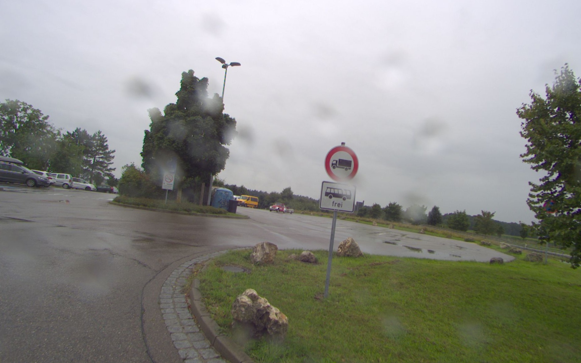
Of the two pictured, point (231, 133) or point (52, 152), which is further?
point (52, 152)

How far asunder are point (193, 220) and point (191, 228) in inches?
122

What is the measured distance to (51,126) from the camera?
57.2 m

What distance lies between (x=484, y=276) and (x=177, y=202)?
16226 mm

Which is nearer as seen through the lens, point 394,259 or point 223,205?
point 394,259

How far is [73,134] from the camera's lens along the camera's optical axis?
67.4m

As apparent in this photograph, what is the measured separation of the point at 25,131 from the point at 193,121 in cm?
6561

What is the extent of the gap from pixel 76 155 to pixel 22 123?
51.2 ft

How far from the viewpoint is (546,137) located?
7.14 metres

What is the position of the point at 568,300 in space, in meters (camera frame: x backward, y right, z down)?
(-7.53, 6.55, 2.69)

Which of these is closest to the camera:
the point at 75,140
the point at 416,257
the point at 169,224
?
the point at 416,257

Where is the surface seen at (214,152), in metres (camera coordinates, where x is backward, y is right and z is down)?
(-18.18, -4.21, -1.54)

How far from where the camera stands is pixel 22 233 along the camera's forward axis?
716 centimetres

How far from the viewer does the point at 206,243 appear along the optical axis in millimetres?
8710

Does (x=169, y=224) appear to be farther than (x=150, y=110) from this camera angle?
No

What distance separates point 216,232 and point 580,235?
9580 millimetres

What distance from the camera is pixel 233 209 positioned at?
22361mm

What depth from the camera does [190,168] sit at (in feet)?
61.1

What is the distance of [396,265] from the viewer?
829cm

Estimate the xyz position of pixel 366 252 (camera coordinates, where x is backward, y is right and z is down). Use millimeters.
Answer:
(-10359, 2446, 2178)

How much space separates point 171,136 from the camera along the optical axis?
709 inches

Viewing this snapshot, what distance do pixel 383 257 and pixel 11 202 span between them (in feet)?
49.2

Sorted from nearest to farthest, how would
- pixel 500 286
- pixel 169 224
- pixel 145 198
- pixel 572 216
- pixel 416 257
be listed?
pixel 572 216 < pixel 500 286 < pixel 416 257 < pixel 169 224 < pixel 145 198
